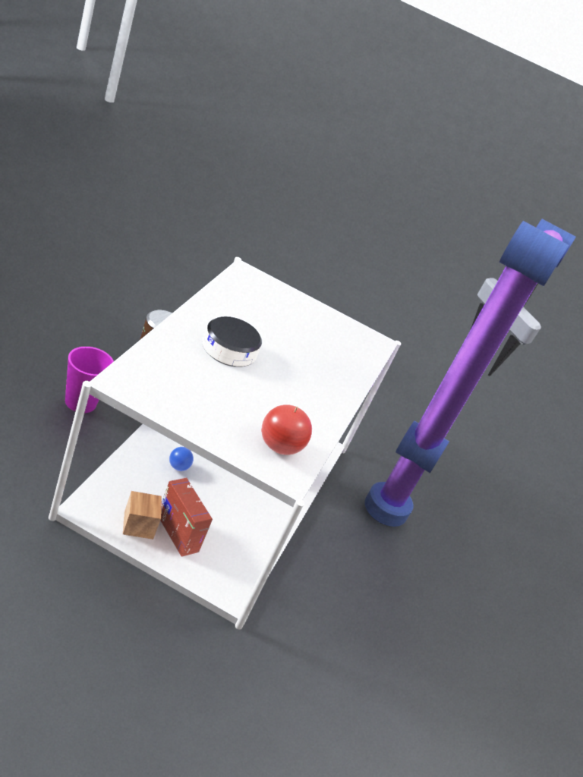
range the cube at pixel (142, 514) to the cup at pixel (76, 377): 0.29 metres
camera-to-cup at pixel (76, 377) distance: 1.41 metres
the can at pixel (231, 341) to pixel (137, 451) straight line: 0.30 metres
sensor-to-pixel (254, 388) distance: 1.23 metres
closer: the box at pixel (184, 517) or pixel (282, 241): The box at pixel (184, 517)
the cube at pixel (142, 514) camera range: 1.25 metres
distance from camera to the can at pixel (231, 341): 1.24 metres
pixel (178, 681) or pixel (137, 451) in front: Pixel (178, 681)
